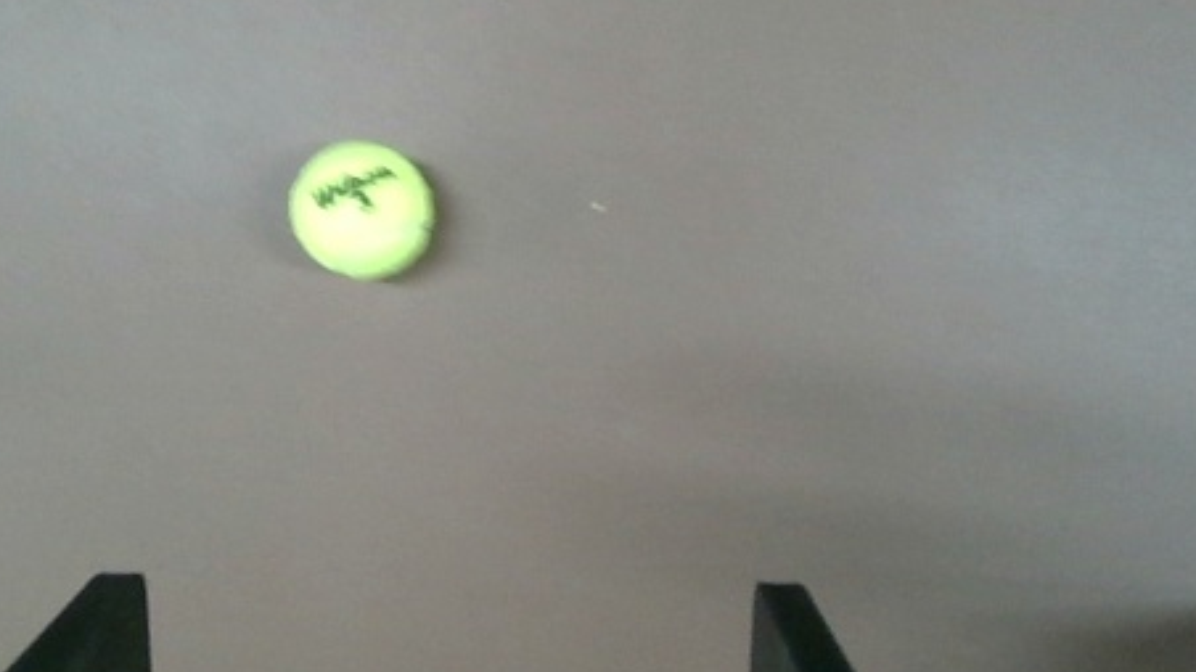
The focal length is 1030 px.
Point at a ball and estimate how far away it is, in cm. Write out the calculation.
Pixel: (363, 212)
Opposite edges: (289, 210), (432, 210)
Apparent size = 432 − 289 = 143 px
Real size ≈ 7.1 cm
Distance = focal length × real size / apparent size = 1030 × 7.1 / 143 = 51.1 cm
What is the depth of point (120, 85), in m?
0.564
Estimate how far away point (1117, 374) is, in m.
0.555
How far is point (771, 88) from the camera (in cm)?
55.6
